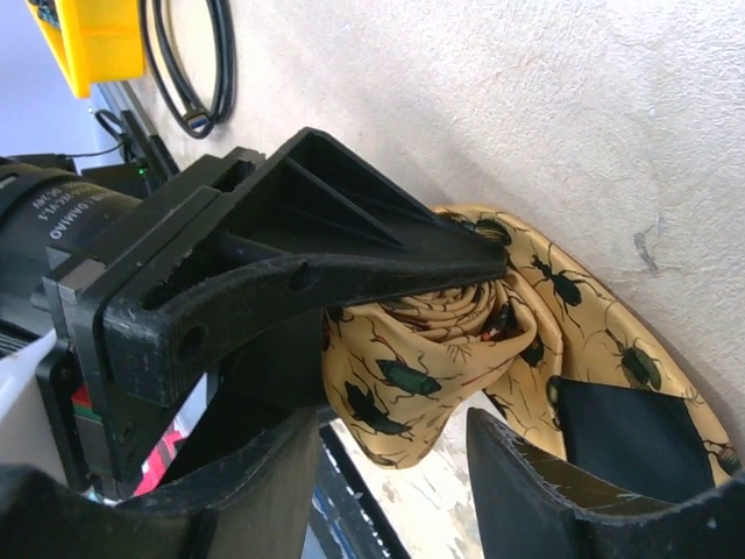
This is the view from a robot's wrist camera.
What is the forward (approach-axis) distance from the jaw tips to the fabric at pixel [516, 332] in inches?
1.1 inches
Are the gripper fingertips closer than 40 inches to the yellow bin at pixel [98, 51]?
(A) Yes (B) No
(A)
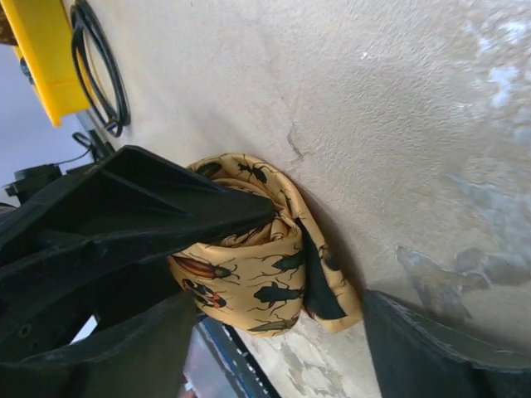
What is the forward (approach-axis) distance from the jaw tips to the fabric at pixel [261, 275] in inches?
0.5 inches
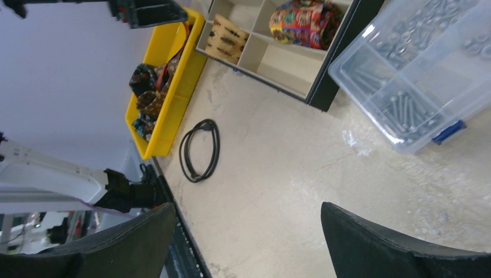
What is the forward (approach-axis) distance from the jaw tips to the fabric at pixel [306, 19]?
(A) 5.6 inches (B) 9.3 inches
(B)
